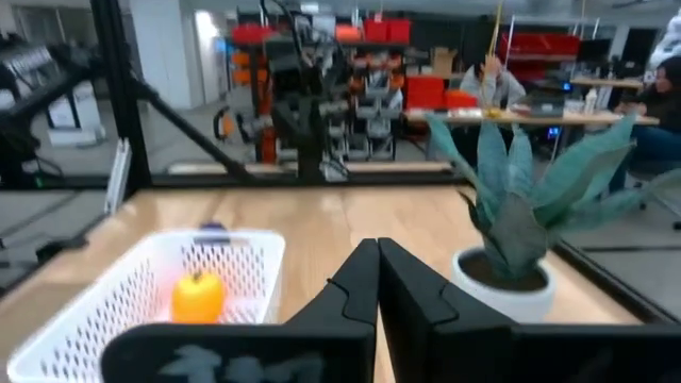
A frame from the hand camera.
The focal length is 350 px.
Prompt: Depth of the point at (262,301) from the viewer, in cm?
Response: 38.2 cm

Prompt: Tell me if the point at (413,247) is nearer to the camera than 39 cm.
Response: no

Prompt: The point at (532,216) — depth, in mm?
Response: 256 mm

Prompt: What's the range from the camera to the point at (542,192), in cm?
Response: 31.9 cm

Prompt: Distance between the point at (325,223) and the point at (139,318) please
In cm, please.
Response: 30.9 cm

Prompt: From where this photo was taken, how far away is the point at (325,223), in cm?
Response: 57.8 cm

